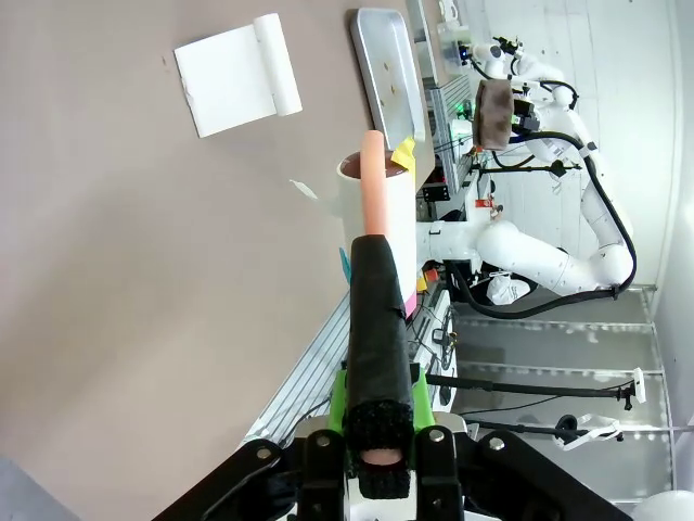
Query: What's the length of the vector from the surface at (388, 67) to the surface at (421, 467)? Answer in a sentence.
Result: Measured in 3D, the distance from the surface at (388, 67) to the surface at (421, 467) is 89.1 centimeters.
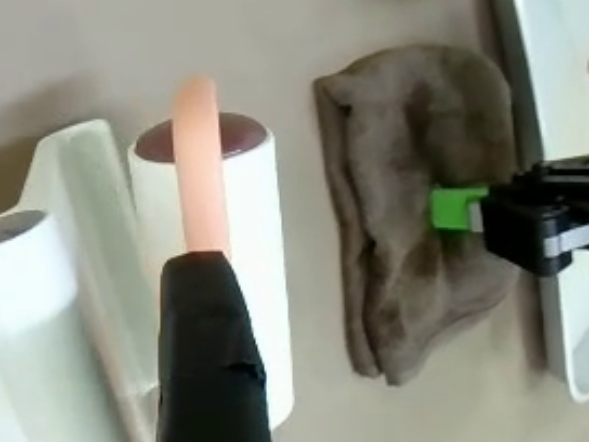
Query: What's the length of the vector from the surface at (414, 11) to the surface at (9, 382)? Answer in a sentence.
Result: Measured in 3D, the distance from the surface at (414, 11) to the surface at (9, 382) is 31.7 centimeters.
